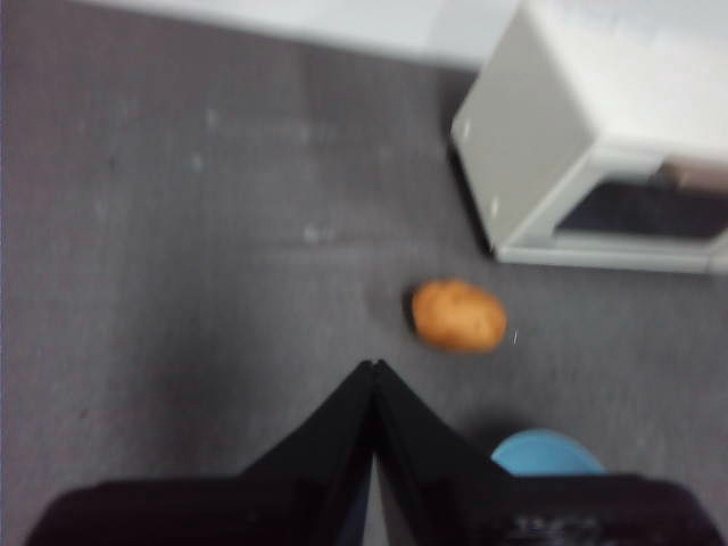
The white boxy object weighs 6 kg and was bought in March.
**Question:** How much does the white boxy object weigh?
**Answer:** 6 kg

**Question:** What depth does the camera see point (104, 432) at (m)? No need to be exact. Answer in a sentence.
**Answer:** Point (104, 432) has a depth from the camera of 0.37 m.

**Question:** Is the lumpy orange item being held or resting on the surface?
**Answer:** It is resting on the surface.

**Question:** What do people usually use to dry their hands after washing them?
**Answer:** A towel

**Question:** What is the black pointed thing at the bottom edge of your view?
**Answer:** Your gripper

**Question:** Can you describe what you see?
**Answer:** A dark grey surface holds a white boxy object with a dark opening, a lumpy orange item and a partly hidden blue round item, with a black gripper in front.

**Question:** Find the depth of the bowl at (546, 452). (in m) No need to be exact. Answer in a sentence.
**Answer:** Relative to the camera, the bowl at (546, 452) sits at a depth of 0.41 m.

